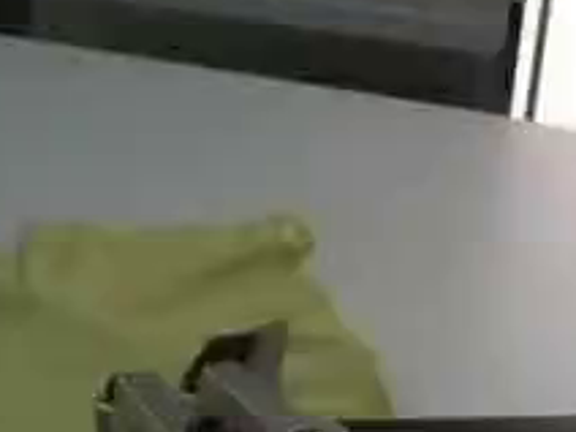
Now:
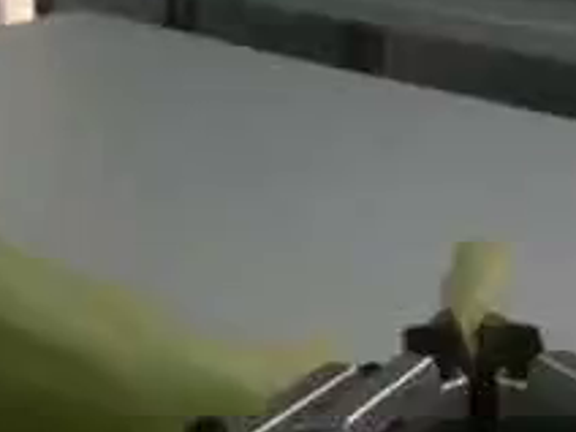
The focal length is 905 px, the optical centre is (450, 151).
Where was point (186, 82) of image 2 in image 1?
out of view
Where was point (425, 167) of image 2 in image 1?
[82, 118]
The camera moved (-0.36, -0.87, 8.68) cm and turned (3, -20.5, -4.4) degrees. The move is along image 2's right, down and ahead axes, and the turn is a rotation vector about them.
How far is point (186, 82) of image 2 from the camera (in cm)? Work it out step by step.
Same point in image 1: out of view, so can't triangulate
Estimated depth ≈ 69.2 cm
